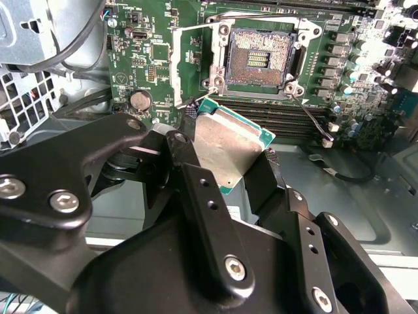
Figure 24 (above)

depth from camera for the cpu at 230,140 The camera is 14.1 cm from the cpu at 230,140.
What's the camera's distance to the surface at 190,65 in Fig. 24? Its depth is about 24.8 cm.
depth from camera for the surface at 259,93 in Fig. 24 About 26.1 cm from the camera.
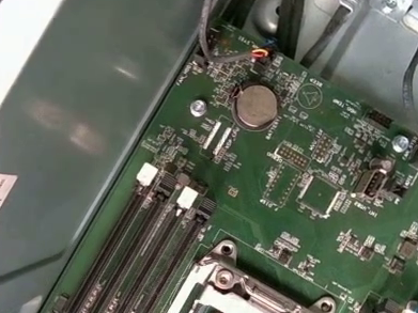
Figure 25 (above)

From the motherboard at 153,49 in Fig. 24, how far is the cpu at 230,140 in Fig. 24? About 14.9 cm apart.
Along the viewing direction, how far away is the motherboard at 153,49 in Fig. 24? Around 24.1 cm.
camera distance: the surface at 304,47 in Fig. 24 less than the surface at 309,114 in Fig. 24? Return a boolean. true
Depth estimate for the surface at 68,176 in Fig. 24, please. It's roughly 7.2 cm from the lens.
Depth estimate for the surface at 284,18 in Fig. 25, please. About 22.3 cm from the camera.
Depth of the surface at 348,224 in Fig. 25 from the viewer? About 20.4 cm.
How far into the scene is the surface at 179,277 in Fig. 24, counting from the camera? Looks like 6.3 cm.
